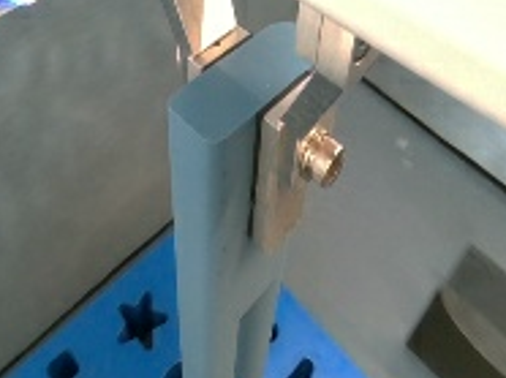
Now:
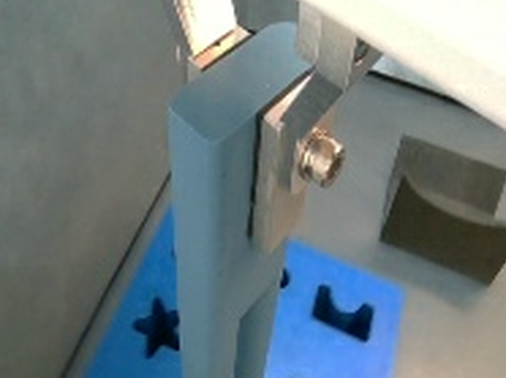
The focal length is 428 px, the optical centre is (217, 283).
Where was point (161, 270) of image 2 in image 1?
[163, 269]
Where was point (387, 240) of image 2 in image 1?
[415, 350]
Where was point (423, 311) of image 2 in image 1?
out of view
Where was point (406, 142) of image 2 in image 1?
[473, 255]
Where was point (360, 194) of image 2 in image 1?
[404, 286]
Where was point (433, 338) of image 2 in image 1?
out of view
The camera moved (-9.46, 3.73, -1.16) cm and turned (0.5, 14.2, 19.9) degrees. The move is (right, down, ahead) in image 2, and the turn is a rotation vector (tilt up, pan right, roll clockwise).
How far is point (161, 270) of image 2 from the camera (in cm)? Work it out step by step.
Same point in image 1: (163, 269)
Lens distortion: small
Without the rotation = (163, 269) rotated by (-0.5, -14.2, -19.9) degrees = (51, 311)
Shift in x = 51 - 161 = -110 px
Pixels from centre = 51 - 217 = -166 px
Depth = (focal length * move right - pixels from centre * move ahead) / shift = (428 * (-9.46) - (-166) * (-1.16)) / (-110) = (-4048.88 - 192.56) / (-110) = -4241.44 / (-110) = 38.6 cm
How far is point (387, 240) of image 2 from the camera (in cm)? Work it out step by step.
Same point in image 1: (415, 350)
Lens distortion: small, but non-square pixels can throw off triangulation
Depth ≈ 47.0 cm
